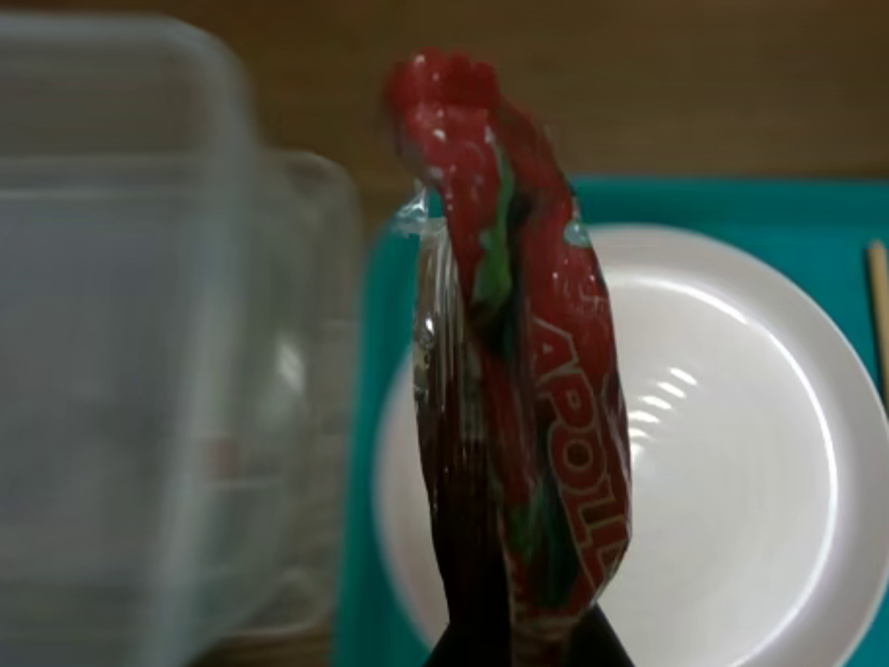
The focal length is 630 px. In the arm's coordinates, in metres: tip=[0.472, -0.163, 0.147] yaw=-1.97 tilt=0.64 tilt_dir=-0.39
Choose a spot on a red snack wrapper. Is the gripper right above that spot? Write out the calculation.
Red snack wrapper: pixel (524, 448)
Spot straight below the gripper: (529, 510)
Offset right in the image: about 0.000 m
Offset up in the image: about 0.018 m
Image right, in the arm's axes = (cos(yaw), sin(yaw)) = (cos(-1.97), sin(-1.97)) = (-0.389, -0.921)
Image up, in the arm's axes = (-sin(yaw), cos(yaw)) = (0.921, -0.389)
Move = offset right * image right + offset up * image up = 0.000 * (-0.389, -0.921) + 0.018 * (0.921, -0.389) = (0.017, -0.007) m
New position = tip + move = (0.472, -0.163) + (0.017, -0.007) = (0.489, -0.170) m
Distance to move = sqrt(0.017^2 + (-0.007)^2) = 0.018 m
Lined up (within 0.02 m)? 0.018 < 0.02, so yes
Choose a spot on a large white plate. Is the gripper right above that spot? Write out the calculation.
Large white plate: pixel (746, 594)
Spot straight below the gripper: (529, 510)
Offset right in the image: about 0.081 m
Offset up in the image: about -0.029 m
Image right, in the arm's axes = (cos(yaw), sin(yaw)) = (cos(-1.97), sin(-1.97)) = (-0.389, -0.921)
Image up, in the arm's axes = (-sin(yaw), cos(yaw)) = (0.921, -0.389)
Move = offset right * image right + offset up * image up = 0.081 * (-0.389, -0.921) + (-0.029) * (0.921, -0.389) = (-0.058, -0.063) m
New position = tip + move = (0.472, -0.163) + (-0.058, -0.063) = (0.414, -0.226) m
Distance to move = sqrt((-0.058)^2 + (-0.063)^2) = 0.086 m
Lined up (within 0.02 m)? 0.086 >= 0.02, so no
